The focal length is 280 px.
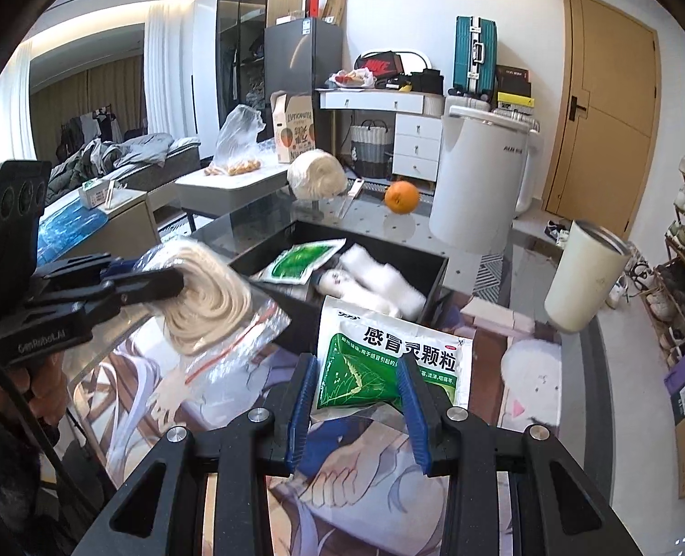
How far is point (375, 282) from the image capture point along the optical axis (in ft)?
0.796

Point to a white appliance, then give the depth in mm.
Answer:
(476, 184), 358 mm

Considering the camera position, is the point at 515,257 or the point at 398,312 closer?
the point at 398,312

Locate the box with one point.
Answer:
(435, 275)

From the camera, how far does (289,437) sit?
0.232 feet

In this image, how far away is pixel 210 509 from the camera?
12.7 cm

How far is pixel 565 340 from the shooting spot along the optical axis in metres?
0.252

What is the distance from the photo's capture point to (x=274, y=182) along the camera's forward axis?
1.094m

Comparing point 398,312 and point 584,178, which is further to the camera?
point 584,178

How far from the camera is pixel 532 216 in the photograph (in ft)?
5.785

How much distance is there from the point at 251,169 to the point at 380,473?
124.5 cm

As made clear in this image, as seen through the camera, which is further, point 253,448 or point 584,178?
point 584,178

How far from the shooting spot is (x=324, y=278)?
25.4cm

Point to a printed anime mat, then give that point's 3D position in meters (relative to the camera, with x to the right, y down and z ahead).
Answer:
(171, 388), at (-0.162, 0.100, 0.211)

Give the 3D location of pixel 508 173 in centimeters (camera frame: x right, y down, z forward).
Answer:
(23.8, -15.6, 33.4)

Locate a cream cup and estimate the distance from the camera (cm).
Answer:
[585, 275], 21.6 cm

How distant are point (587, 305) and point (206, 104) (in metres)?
3.680

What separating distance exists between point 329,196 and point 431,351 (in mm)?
488

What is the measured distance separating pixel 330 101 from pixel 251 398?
225.7 centimetres

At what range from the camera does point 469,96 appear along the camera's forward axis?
4.653 ft

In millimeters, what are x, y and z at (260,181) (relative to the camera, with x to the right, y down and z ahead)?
(-326, -382, 1030)
